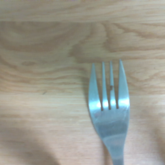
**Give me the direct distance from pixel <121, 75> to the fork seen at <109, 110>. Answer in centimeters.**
2.6 cm

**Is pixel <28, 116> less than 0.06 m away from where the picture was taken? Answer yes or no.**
no

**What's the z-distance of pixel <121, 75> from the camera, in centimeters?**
14.8 cm

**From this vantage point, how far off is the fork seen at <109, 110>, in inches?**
5.8 in

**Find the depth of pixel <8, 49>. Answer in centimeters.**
14.8 cm

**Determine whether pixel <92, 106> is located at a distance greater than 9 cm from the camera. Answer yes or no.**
yes

